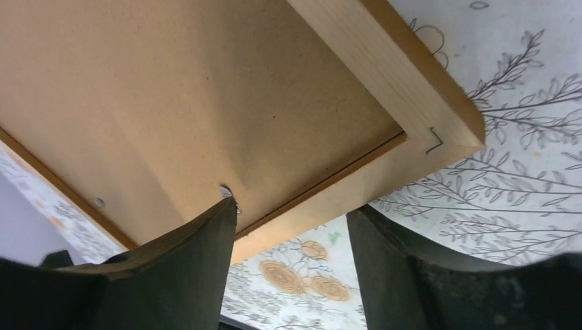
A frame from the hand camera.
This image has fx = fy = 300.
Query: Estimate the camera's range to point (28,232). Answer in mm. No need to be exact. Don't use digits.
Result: Four hundred ninety-three millimetres
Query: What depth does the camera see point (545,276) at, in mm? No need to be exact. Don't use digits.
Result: Thirty-seven millimetres
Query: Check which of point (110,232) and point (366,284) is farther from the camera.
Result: Point (110,232)
